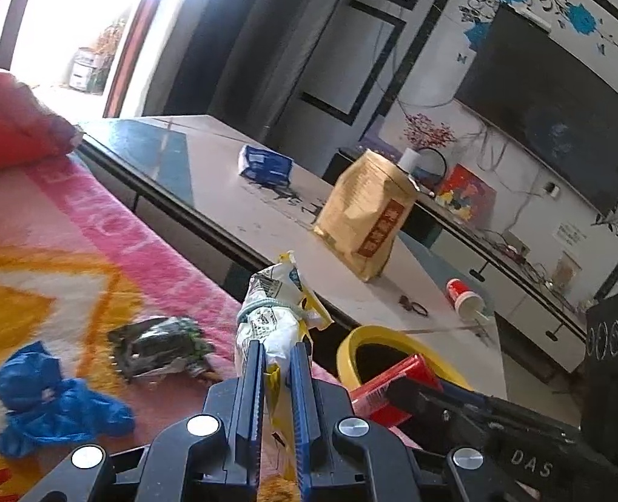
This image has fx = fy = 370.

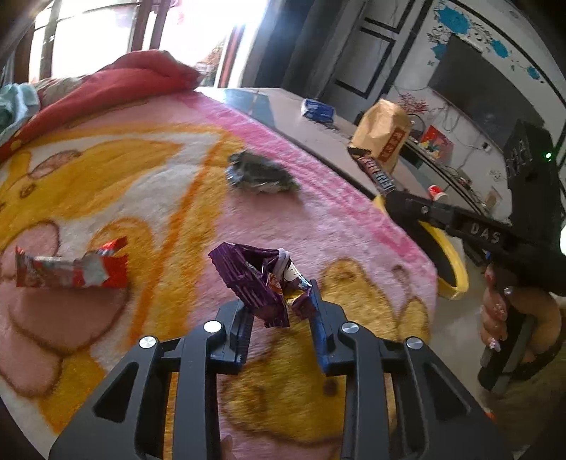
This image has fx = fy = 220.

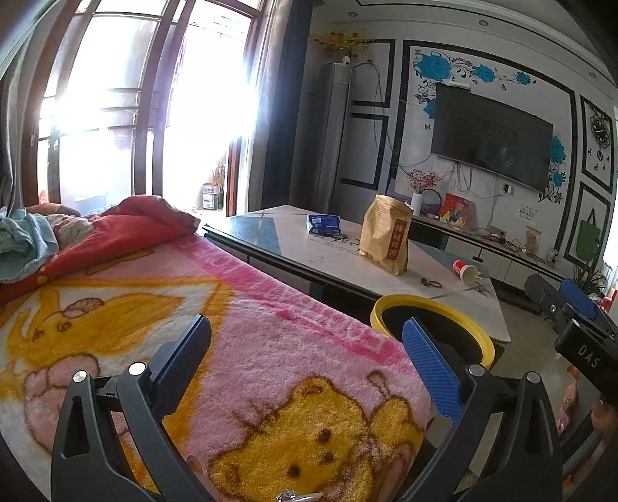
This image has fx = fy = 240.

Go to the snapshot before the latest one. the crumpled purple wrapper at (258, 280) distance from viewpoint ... 3.6 inches
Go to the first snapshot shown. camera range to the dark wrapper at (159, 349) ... 9.6 inches
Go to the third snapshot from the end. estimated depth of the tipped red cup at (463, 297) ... 36.9 inches
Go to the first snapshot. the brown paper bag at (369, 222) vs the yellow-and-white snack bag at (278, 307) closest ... The yellow-and-white snack bag
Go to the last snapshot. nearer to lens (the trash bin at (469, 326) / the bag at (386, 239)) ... The trash bin
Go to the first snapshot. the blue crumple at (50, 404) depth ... 6.6 inches
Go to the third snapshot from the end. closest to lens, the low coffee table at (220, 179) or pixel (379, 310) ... Pixel (379, 310)
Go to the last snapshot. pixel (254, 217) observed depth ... 49.0 inches
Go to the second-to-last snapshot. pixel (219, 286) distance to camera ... 5.4 inches
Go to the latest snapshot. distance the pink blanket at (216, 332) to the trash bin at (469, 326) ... 19.9 inches
